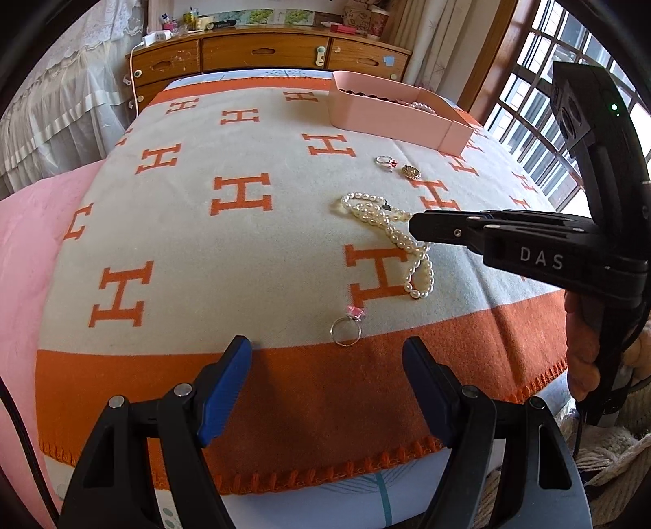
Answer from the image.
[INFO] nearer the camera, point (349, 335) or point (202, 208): Point (349, 335).
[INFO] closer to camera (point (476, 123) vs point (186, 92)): Point (186, 92).
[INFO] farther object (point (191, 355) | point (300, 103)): Point (300, 103).
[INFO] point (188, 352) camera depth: 0.115 m.
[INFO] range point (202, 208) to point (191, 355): 0.106 m.
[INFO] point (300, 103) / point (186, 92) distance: 0.205 m.
